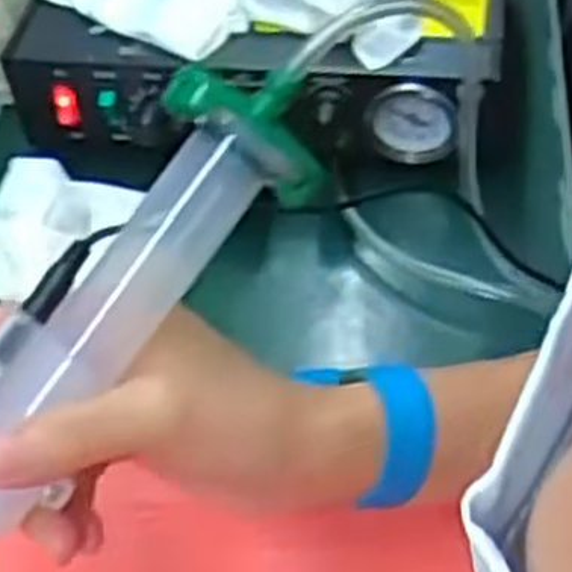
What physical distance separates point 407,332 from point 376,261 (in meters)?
0.036

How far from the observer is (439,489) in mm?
386

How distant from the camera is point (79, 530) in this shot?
34.3 cm

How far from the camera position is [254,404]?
0.338 metres

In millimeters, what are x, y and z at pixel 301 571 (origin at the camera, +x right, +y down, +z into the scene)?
(6, 102, 419)

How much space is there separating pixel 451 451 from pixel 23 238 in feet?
0.736

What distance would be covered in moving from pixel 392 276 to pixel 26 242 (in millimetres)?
160

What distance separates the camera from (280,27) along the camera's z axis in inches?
21.52

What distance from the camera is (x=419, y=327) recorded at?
0.519 metres

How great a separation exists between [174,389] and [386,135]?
0.253 metres

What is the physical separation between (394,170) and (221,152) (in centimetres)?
23.6

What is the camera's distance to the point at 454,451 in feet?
1.247

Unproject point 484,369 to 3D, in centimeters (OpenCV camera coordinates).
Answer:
(6.7, 2.8, 38.9)

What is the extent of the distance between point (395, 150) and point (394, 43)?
0.166ft

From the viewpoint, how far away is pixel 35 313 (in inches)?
12.97

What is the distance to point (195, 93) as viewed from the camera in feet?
1.075

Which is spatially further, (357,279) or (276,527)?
(357,279)

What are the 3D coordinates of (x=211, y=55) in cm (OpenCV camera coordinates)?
(-3.5, -10.8, 54.8)

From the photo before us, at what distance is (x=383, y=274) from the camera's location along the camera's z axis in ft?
1.684

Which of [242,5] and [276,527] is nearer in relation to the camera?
[276,527]
